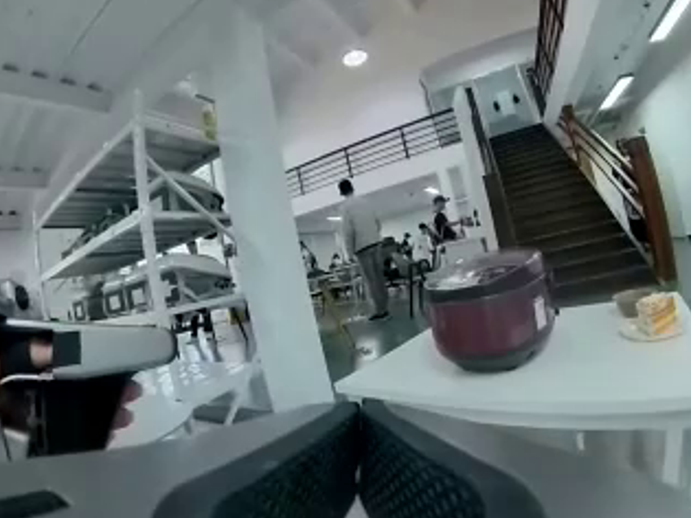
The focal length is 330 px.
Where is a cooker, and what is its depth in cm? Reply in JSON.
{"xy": [490, 306], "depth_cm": 61.0}
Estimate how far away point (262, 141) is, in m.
1.68
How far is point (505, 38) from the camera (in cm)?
650.2
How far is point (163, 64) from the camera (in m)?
1.98
